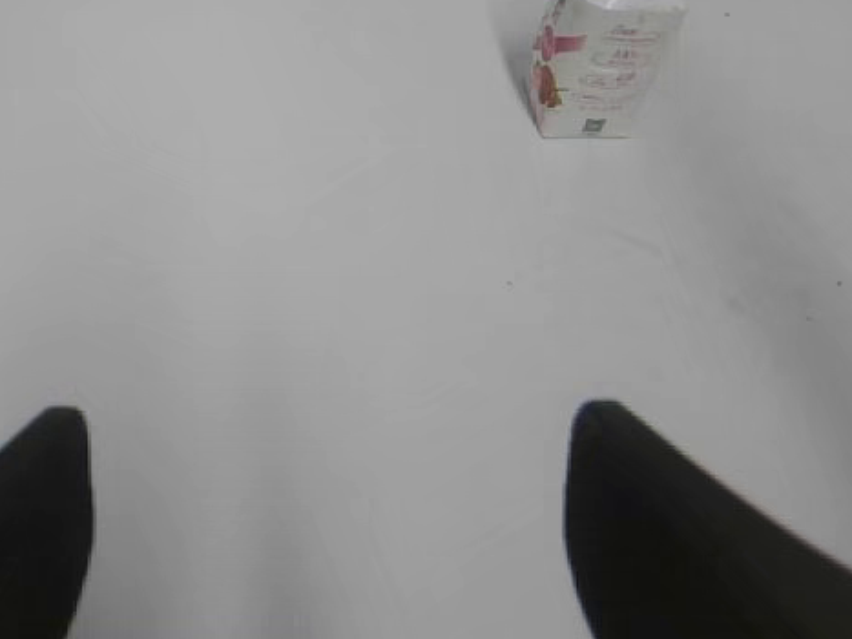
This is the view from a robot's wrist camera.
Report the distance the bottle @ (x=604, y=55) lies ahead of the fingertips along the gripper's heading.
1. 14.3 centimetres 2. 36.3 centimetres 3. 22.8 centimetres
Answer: 2.
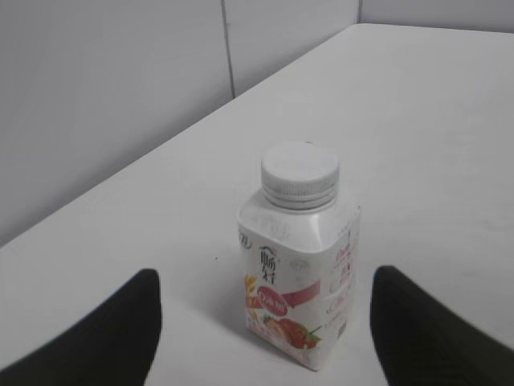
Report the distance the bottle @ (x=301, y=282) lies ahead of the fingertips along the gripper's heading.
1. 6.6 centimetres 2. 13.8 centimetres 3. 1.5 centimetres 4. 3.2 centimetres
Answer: 1.
